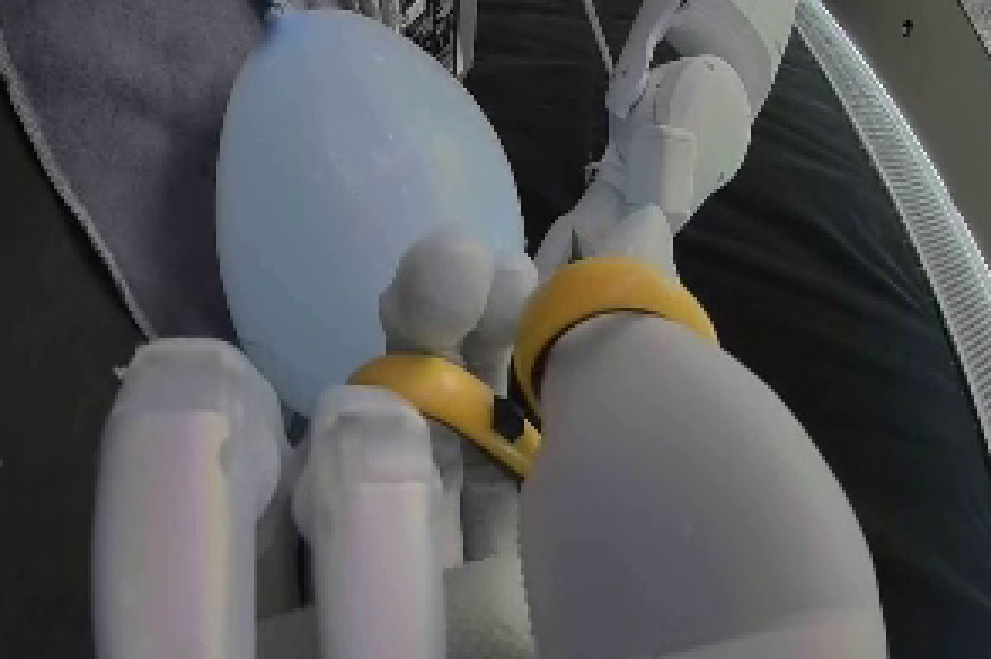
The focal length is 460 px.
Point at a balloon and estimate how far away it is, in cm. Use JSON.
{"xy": [346, 143], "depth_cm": 16.8}
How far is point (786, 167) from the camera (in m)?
1.423
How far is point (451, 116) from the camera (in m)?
0.197
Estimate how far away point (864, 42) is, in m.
1.674
